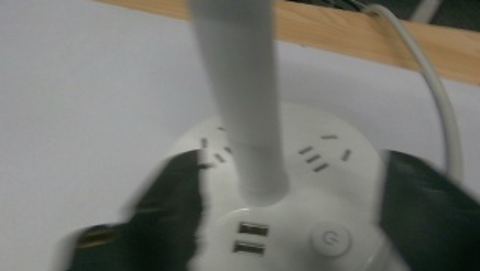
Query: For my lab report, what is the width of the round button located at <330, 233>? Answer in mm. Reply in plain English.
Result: The round button located at <330, 233> is approximately 15 millimetres in width.
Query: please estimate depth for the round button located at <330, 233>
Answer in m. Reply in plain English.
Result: In camera coordinates, the round button located at <330, 233> has a depth of 0.135 metres.
